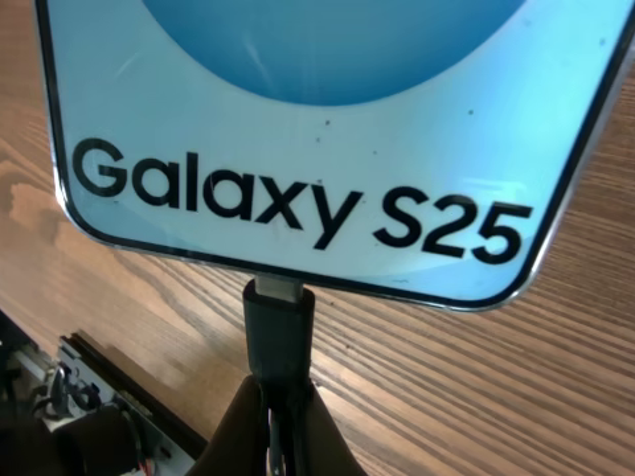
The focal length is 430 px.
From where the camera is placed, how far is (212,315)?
1.184ft

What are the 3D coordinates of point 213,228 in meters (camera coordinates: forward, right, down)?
(0.061, -0.015, -0.001)

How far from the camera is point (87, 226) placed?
0.063 m

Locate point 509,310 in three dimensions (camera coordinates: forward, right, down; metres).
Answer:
(0.246, 0.105, 0.040)

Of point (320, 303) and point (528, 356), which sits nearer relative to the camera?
point (528, 356)

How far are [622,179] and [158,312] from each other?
0.361 m

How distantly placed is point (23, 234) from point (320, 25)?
2.003 feet

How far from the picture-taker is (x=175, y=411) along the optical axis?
39.3cm

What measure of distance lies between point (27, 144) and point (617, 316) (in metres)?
0.604

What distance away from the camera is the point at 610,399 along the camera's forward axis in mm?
226

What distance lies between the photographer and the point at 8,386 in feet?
6.683

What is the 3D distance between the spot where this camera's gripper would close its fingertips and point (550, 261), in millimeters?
192

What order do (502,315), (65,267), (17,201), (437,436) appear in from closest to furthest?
(502,315)
(437,436)
(65,267)
(17,201)

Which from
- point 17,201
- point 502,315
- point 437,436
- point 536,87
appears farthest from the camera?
point 17,201

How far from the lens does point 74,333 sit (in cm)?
47.4

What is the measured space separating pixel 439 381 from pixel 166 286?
25.0cm

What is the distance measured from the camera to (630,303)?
0.720ft

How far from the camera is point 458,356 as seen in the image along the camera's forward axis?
0.857 feet

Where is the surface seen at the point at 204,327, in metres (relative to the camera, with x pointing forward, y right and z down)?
(0.367, -0.099, 0.078)

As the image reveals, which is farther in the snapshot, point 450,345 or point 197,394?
point 197,394

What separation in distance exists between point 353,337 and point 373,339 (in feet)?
0.047

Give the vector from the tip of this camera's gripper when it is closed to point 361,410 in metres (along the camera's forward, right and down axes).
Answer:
(0.201, 0.038, 0.083)

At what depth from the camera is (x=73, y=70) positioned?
5.2 cm

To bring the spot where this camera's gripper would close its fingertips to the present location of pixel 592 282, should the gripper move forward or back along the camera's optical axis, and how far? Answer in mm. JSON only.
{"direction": "forward", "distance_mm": 132}

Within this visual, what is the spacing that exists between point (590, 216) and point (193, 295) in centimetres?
29.1

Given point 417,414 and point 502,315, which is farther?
point 417,414

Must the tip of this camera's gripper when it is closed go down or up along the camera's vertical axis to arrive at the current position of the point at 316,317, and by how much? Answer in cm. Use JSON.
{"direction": "down", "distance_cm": 2.3}
